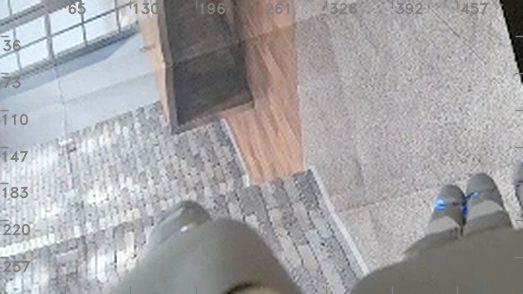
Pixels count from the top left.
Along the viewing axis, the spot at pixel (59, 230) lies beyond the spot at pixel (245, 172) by 13.2 cm.
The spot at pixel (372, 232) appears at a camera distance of 47.0 cm.
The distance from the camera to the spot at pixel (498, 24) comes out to 41.0 cm.
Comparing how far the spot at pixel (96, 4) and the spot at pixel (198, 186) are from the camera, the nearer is the spot at pixel (198, 186).
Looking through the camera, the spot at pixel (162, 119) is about 60.9 cm away.
